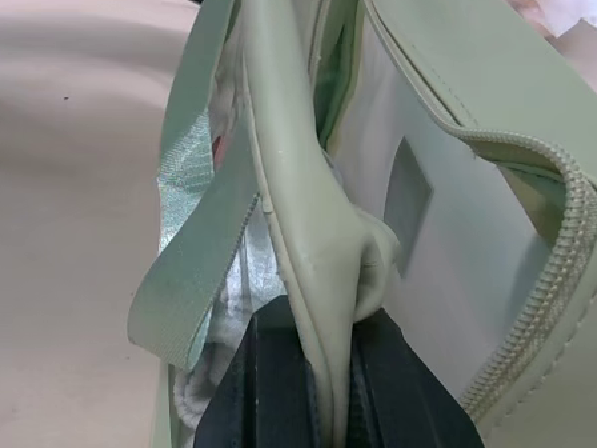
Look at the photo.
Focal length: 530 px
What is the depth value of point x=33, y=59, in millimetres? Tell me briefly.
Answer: In camera coordinates, point x=33, y=59 has a depth of 351 millimetres.
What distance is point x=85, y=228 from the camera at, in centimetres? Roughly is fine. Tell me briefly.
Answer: Point x=85, y=228 sits 26 centimetres from the camera.
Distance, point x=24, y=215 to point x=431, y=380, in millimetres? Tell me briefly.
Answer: Measured in 3D, the distance from point x=24, y=215 to point x=431, y=380 is 242 millimetres.
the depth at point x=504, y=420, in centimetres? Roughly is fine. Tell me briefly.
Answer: The distance between the lens and point x=504, y=420 is 8 centimetres.
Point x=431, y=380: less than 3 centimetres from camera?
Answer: no
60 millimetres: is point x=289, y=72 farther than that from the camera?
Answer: yes
